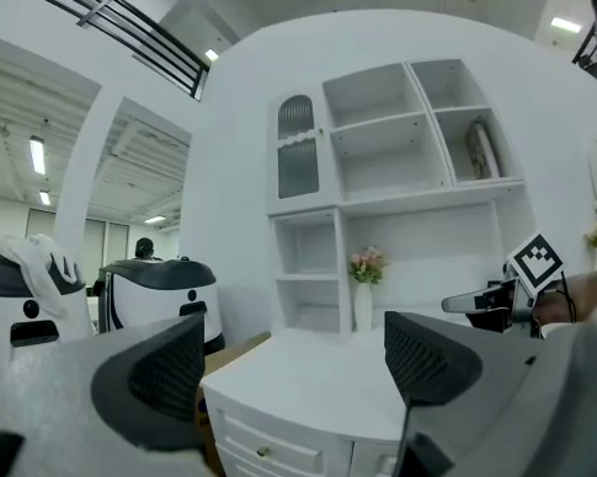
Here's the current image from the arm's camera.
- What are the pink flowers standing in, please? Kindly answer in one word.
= Vase
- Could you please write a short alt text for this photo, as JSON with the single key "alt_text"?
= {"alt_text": "Wide-angle view from a gripper facing a white cabinet with shelves and a vase of flowers in a bright indoor space."}
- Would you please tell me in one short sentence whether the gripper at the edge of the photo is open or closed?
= The gripper is open.
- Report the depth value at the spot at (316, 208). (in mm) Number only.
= 678
